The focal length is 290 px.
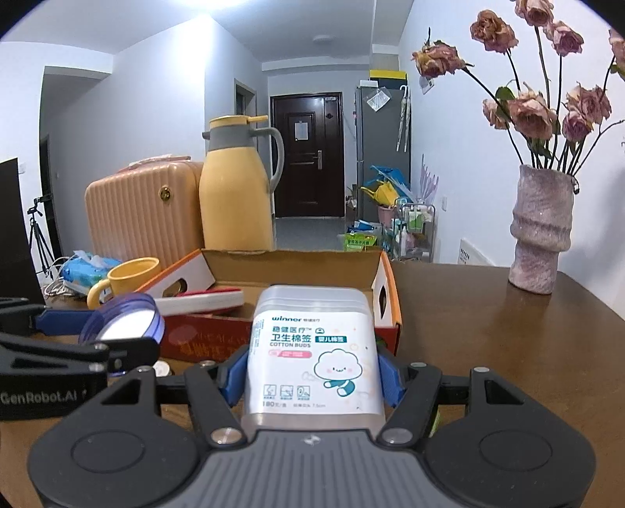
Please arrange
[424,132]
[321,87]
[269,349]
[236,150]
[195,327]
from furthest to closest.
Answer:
1. [321,87]
2. [424,132]
3. [236,150]
4. [195,327]
5. [269,349]

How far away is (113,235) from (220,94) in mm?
2829

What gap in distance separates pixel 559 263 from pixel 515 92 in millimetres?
618

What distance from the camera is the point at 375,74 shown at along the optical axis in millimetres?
2462

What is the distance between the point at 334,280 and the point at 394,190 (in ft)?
7.425

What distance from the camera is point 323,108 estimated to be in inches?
154.76

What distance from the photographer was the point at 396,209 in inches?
84.83

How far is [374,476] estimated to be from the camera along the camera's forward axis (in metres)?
0.044

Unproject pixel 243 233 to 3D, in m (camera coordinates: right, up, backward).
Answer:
(-0.126, 0.089, -0.512)

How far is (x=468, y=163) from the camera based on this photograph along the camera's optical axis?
4.063 feet

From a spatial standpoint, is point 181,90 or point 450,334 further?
point 181,90

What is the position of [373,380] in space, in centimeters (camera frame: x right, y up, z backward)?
(2.3, -3.8, -10.9)

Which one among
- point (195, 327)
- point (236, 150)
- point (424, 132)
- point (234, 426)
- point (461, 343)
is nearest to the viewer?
point (234, 426)

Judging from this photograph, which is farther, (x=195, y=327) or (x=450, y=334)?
(x=450, y=334)

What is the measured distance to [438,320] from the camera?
0.389 metres

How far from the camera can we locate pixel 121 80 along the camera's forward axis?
7.000ft

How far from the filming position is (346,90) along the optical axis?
374.9 centimetres

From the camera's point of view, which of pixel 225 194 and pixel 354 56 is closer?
pixel 225 194

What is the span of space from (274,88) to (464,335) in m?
4.826

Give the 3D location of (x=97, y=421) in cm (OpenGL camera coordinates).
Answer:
(-5.2, -3.3, -5.0)

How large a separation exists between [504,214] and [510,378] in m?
0.919

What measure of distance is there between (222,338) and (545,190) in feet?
1.800

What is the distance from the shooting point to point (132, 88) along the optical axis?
216.9 centimetres
